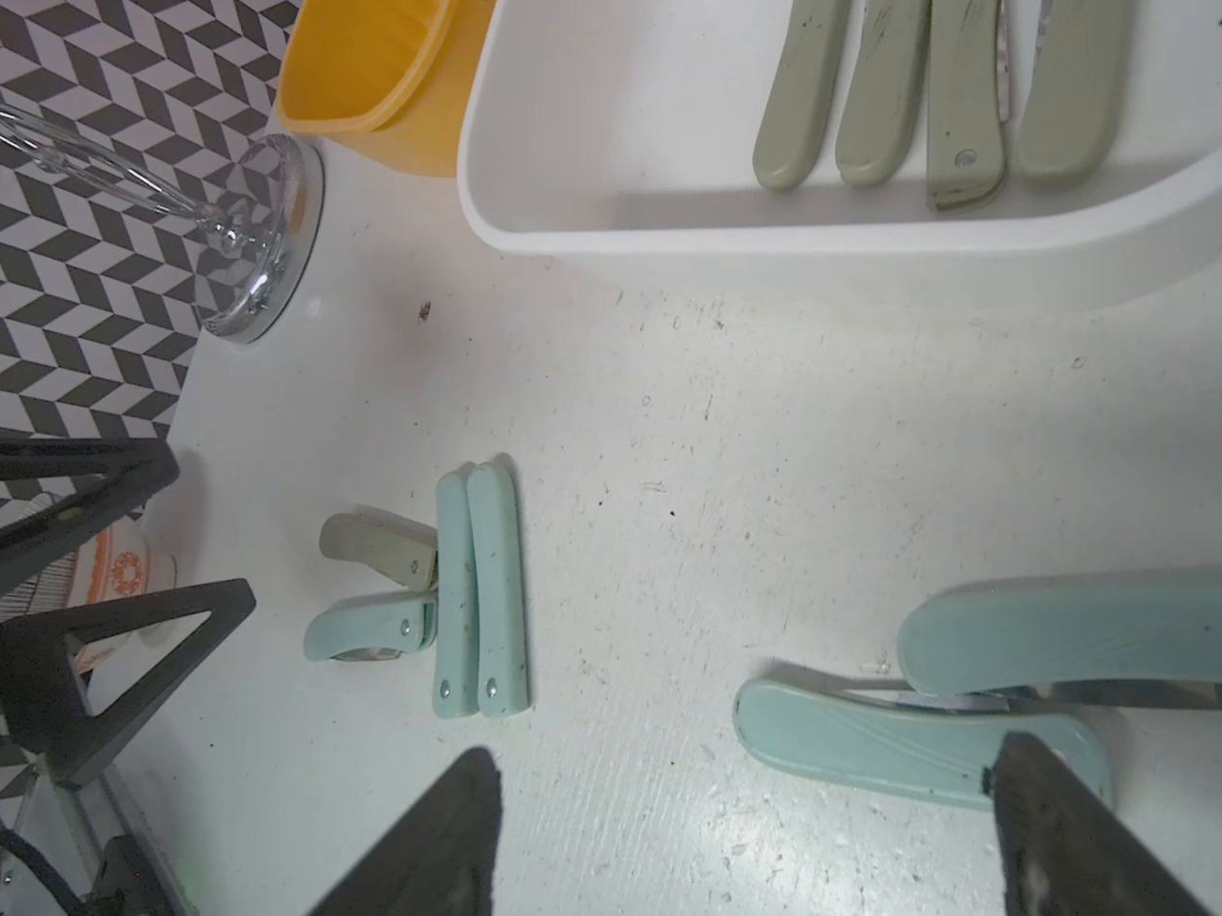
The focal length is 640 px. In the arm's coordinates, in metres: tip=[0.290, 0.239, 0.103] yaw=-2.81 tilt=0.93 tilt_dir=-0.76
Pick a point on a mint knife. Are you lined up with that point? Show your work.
Mint knife: pixel (885, 741)
Spot straight below the gripper: (896, 723)
Offset right in the image ≈ -0.004 m
Offset up in the image ≈ -0.004 m
Image right, in the arm's axes = (cos(yaw), sin(yaw)) = (cos(-2.81), sin(-2.81)) = (-0.946, -0.326)
Image up, in the arm's axes = (-sin(yaw), cos(yaw)) = (0.326, -0.946)
Move = offset right × image right + offset up × image up = -0.004 × (-0.946, -0.326) + (-0.004) × (0.326, -0.946) = (0.002, 0.005) m
Goal = tip + move = (0.290, 0.239) + (0.002, 0.005) = (0.292, 0.244) m
Length of the move = √(0.002² + 0.005²) = 0.005 m
Lined up (within 0.02 m)? 0.005 < 0.02, so yes
